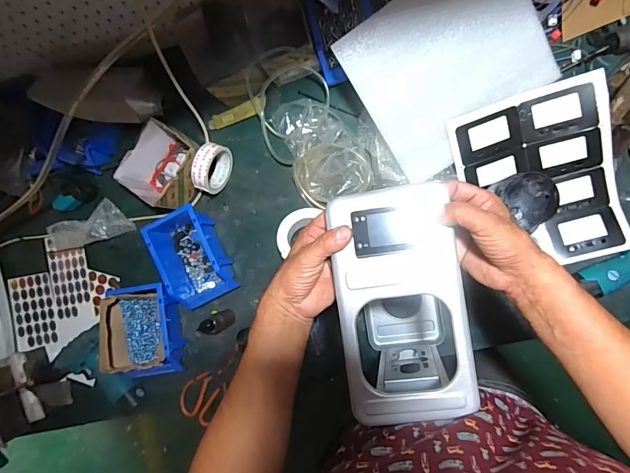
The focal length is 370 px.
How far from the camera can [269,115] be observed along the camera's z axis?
0.75 m

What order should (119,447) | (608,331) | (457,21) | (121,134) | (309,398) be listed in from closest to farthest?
(608,331)
(457,21)
(309,398)
(121,134)
(119,447)

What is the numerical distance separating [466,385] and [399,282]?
5.04 inches

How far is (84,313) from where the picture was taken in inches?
33.85

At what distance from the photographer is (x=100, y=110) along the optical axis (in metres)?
0.74

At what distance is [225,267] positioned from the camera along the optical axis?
0.75m

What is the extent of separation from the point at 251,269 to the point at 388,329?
0.31 meters

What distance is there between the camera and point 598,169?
0.61 meters

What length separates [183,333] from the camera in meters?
0.80

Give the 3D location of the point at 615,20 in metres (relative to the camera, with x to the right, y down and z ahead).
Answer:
(0.523, -0.375, 0.605)

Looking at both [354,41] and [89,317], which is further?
[89,317]

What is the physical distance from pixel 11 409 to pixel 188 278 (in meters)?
0.42

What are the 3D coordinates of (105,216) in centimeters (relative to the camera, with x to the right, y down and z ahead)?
(-43.9, -4.1, 82.0)

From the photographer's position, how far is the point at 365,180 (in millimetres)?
686

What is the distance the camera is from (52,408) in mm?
828

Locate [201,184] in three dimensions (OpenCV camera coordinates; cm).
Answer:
(-21.2, -9.9, 72.2)

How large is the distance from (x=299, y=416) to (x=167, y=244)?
16.55 inches

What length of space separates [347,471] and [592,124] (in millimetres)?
620

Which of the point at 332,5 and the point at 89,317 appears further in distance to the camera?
the point at 89,317

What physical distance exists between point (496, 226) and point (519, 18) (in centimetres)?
42.7

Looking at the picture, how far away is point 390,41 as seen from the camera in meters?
0.58

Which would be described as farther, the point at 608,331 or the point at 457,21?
the point at 457,21

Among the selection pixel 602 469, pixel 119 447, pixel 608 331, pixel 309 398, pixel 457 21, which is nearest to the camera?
pixel 602 469
